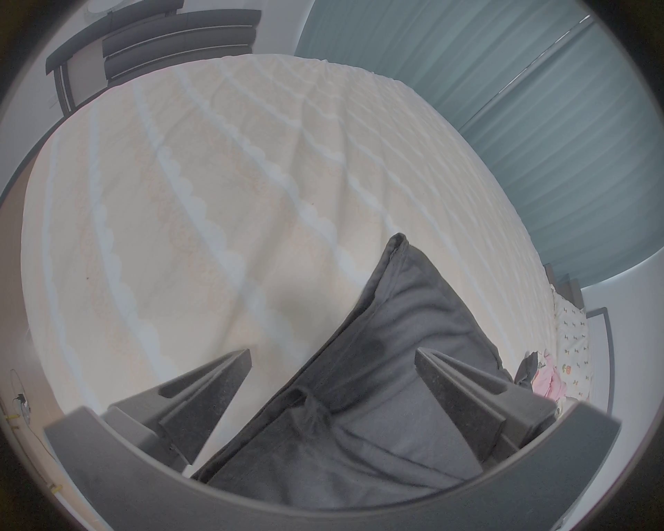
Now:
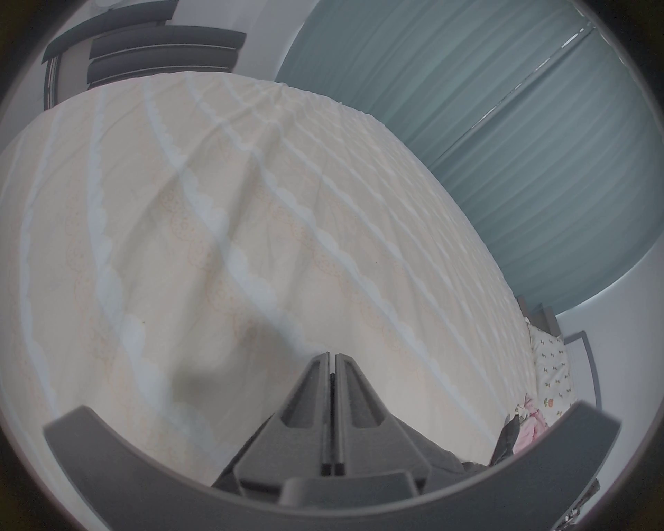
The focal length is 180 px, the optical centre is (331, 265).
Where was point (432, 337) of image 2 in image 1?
[463, 250]
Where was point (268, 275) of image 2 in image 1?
[369, 190]
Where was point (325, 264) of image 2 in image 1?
[395, 190]
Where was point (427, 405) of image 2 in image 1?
[463, 290]
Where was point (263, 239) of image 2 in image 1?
[362, 173]
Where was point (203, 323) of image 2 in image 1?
[345, 208]
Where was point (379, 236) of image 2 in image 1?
[423, 180]
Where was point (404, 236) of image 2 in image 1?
[440, 183]
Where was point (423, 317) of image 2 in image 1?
[456, 235]
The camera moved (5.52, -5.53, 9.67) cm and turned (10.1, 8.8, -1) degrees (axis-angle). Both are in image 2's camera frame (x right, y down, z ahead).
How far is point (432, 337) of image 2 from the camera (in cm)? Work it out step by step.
In image 1: (463, 250)
Lens distortion: too large to triangulate
Depth by eye ≈ 17.5 cm
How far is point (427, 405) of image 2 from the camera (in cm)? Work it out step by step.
In image 1: (463, 290)
Lens distortion: too large to triangulate
Depth by eye ≈ 13.0 cm
